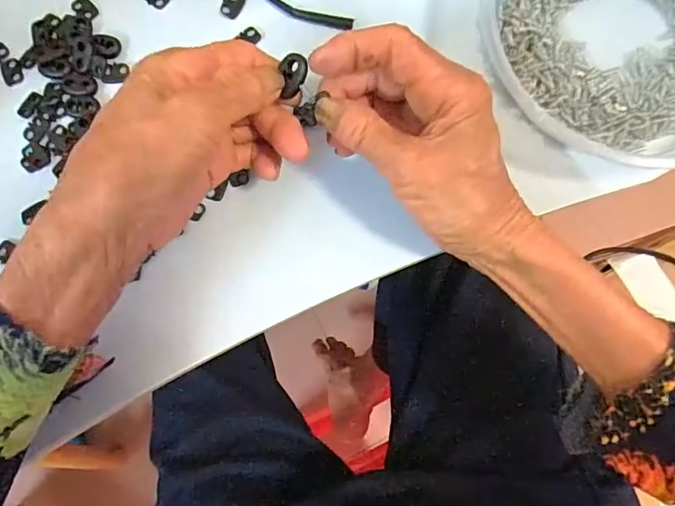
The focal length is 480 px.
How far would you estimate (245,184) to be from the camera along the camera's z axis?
0.30 m

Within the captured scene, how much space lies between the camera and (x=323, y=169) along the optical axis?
11.46 inches

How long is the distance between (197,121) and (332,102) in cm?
7.1

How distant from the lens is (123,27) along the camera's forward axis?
31.8 centimetres

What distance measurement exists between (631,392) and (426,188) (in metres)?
0.15

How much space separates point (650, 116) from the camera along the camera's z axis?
0.936 ft

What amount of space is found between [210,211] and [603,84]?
24.8 cm

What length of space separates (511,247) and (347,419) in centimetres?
52.4

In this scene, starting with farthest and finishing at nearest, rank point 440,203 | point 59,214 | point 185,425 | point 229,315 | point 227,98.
point 185,425, point 229,315, point 440,203, point 227,98, point 59,214

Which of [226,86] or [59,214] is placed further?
[226,86]

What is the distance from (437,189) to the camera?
0.746ft

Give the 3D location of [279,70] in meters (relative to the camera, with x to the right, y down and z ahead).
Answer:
(-0.029, -0.090, 0.237)

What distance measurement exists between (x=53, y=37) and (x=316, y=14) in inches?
6.81

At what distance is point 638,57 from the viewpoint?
11.65 inches

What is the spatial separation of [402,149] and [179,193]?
0.341ft

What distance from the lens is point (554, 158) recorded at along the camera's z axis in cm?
29.5

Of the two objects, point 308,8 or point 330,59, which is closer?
point 330,59

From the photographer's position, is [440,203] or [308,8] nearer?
[440,203]

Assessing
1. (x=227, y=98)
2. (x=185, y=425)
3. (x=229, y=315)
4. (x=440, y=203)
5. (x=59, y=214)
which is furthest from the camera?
(x=185, y=425)

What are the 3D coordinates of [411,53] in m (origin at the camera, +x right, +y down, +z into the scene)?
(0.035, -0.094, 0.227)

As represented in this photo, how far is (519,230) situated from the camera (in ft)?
0.77

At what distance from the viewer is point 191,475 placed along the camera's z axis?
1.328ft

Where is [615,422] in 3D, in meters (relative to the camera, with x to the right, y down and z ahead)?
(0.148, 0.091, 0.257)
